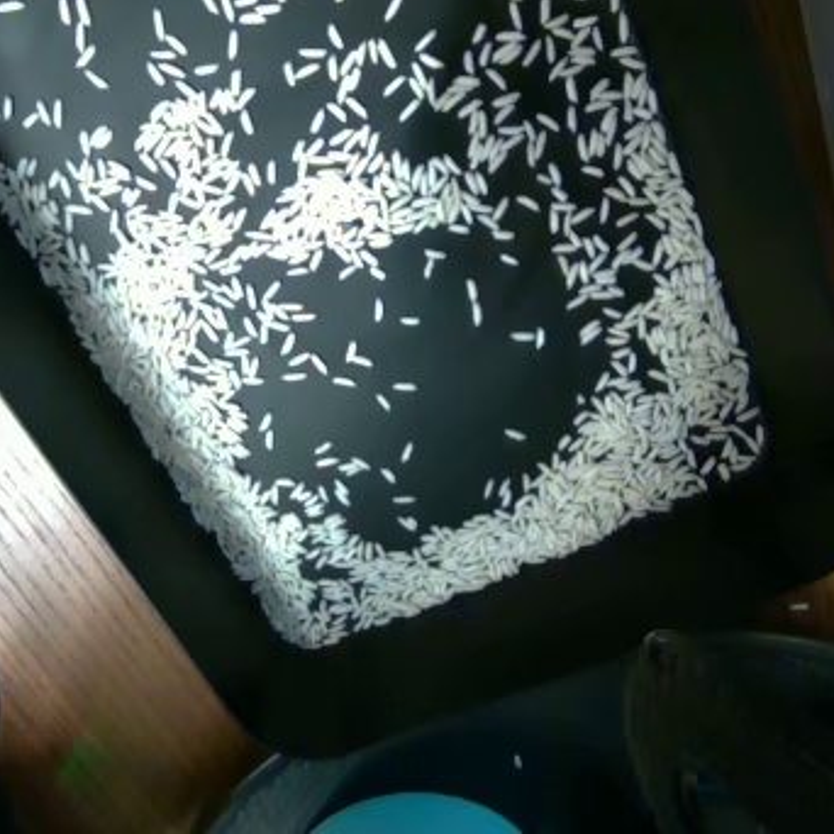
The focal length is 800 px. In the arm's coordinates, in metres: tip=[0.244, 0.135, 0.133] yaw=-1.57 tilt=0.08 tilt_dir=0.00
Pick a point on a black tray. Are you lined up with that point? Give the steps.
Black tray: at (759, 537)
Going straight down, the gripper lands at: (313, 335)
Gap right in the image ≈ 0.129 m
Gap up in the image ≈ -0.054 m
Image right, in the arm's axes = (cos(yaw), sin(yaw)) = (cos(-1.57), sin(-1.57)) = (0.001, -1.000)
Image up, in the arm's axes = (-sin(yaw), cos(yaw)) = (1.000, 0.001)
Move = gap right × image right + gap up × image up = 0.129 × (0.001, -1.000) + (-0.054) × (1.000, 0.001) = (-0.054, -0.129) m
New position = tip + move = (0.244, 0.135) + (-0.054, -0.129) = (0.190, 0.006) m
Distance to move = √((-0.054)² + (-0.129)²) = 0.140 m
Lined up (within 0.02 m)? 0.140 ≥ 0.02, so no
